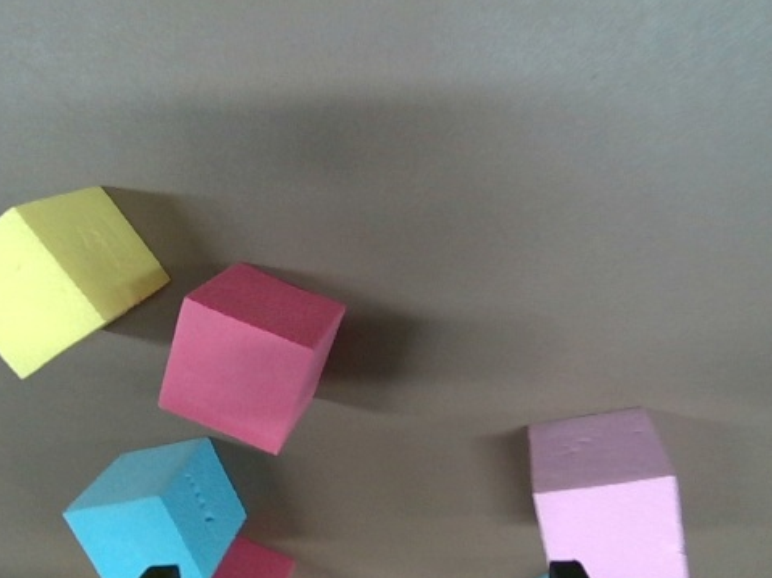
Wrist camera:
1. From the fingertips, how would one move along the gripper's axes to arrive at the yellow block at pixel column 58, row 268, in millimetres? Leave out the unit. Use signs: + is right and down and forward.
[-140, -80, 116]
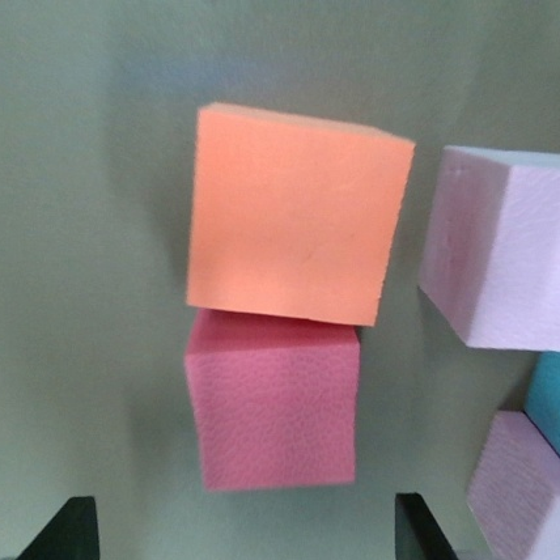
2. From the fingertips, how would one move along the gripper's axes to arrive at the orange block, in millimetres? Leave out the unit. Count right and down and forward as positive.
[16, -96, -8]
